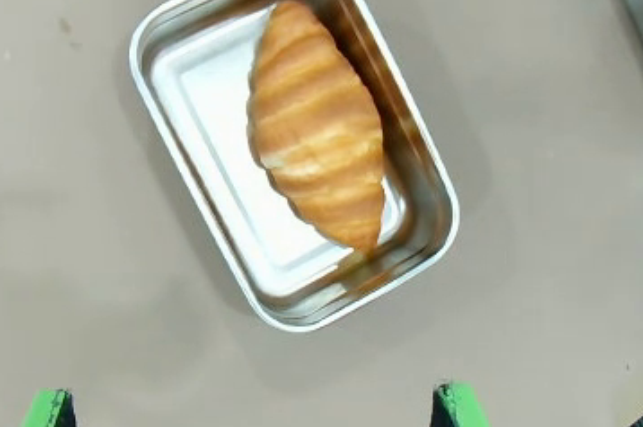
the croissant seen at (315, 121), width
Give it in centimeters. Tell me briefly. The croissant seen at (315, 121) is approximately 6.8 cm in width.
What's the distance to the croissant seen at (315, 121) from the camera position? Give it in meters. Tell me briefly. Seen from the camera, the croissant seen at (315, 121) lies at a depth of 0.339 m.
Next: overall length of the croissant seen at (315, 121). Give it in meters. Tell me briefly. Along its longest axis, the croissant seen at (315, 121) measures 0.126 m.
